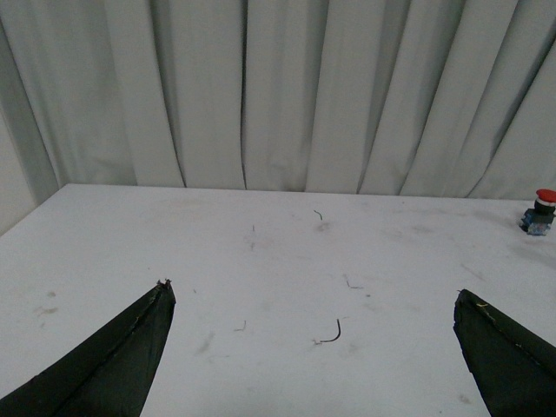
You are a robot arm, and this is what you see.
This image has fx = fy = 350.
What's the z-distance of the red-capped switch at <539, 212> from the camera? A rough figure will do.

I'd say 59 cm.

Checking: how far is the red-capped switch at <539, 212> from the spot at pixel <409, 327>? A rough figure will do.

About 36 cm, straight-line.

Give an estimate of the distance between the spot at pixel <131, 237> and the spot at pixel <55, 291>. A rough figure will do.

I get 14 cm.

